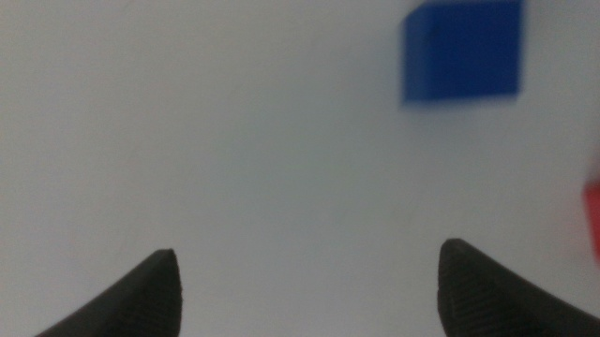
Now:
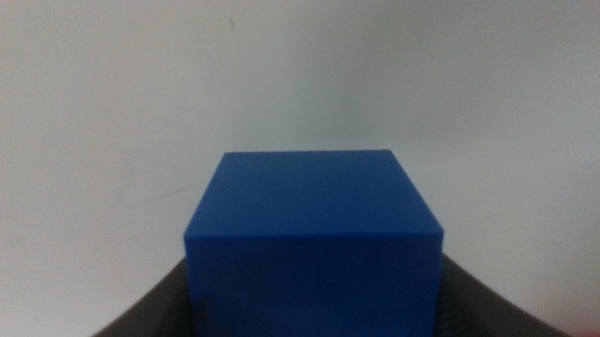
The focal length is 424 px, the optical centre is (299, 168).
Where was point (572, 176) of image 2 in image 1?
out of view
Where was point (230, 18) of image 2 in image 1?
out of view
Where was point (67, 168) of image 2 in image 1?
[273, 38]
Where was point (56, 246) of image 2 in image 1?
[261, 95]
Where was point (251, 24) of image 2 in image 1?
out of view
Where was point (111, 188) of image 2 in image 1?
[300, 52]
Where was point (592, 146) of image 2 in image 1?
out of view
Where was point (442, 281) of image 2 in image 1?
on the gripper
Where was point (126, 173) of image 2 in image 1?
[311, 41]
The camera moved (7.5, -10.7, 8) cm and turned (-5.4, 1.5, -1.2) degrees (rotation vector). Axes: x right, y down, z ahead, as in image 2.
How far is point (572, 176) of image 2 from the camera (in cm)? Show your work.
Same point in image 1: out of view, so can't triangulate
Depth by eye ≈ 18.3 cm
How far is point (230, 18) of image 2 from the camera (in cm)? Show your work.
Same point in image 1: out of view, so can't triangulate
Depth by eye ≈ 16.3 cm
